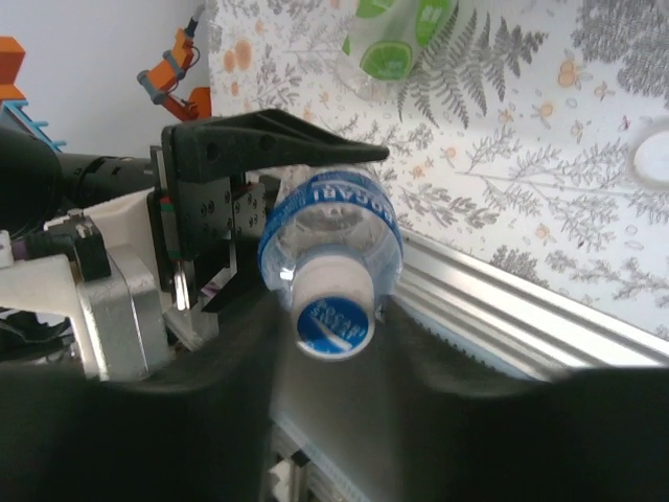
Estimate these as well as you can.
Q: What side-to-side motion aligns the claw with the green-tinted bottle at (397, 42)?
a) 5.0cm left
b) 5.0cm right
A: b
Q: For alignment with the white cap at (653, 162), what lateral step should the arm take?
a) 21.2cm left
b) 21.2cm right
A: b
Q: Forward gap along the gripper's pointing direction between gripper tips and the green-tinted bottle at (397, 42)?
a) 26.3cm
b) 74.8cm
c) 52.8cm
d) 37.3cm
A: a
Q: Where along the depth axis is the whitish-blue cap at (332, 314), counting from the camera?
a) 6.4cm
b) 13.4cm
A: b
Q: how far is the white cap at (653, 162) in front of gripper along the direction its pointing
a) 13.8cm
b) 6.4cm
A: a
